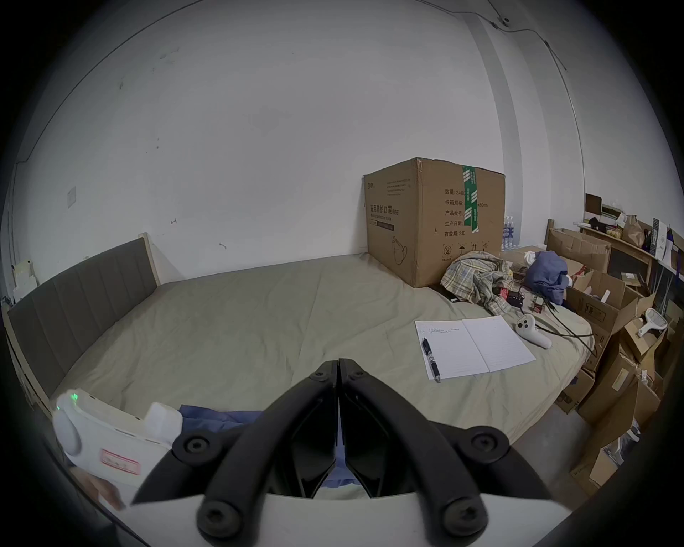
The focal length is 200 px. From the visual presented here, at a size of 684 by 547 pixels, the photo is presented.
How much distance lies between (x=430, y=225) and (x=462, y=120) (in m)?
1.231

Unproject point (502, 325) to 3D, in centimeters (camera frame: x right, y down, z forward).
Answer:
(47.4, 15.2, 46.6)

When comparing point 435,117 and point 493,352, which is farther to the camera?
point 435,117

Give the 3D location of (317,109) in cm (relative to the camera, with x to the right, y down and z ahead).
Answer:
(-14.7, -98.1, 94.2)

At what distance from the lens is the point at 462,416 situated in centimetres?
25.8

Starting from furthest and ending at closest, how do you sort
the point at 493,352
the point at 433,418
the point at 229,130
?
the point at 229,130 → the point at 493,352 → the point at 433,418

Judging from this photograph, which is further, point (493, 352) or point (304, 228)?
point (304, 228)

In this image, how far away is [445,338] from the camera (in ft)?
1.529

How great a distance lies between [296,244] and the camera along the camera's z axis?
3.998ft

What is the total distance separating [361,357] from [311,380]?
1.287 feet

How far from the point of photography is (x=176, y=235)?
3.328 ft

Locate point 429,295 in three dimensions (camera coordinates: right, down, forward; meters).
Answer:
(0.316, 0.078, 0.690)

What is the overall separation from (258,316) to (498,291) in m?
0.840

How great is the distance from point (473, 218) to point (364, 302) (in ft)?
1.890

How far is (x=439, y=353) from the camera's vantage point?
0.419 meters

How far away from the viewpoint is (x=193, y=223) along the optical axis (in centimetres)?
102.4

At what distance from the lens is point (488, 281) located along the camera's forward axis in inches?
22.48

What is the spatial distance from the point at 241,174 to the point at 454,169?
3.606 feet

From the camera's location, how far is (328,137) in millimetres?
1024

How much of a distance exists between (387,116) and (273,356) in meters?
1.412

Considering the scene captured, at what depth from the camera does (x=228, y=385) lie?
1.176 ft

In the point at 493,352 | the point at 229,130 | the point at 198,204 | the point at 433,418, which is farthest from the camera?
the point at 198,204

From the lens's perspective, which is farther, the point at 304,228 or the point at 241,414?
the point at 304,228
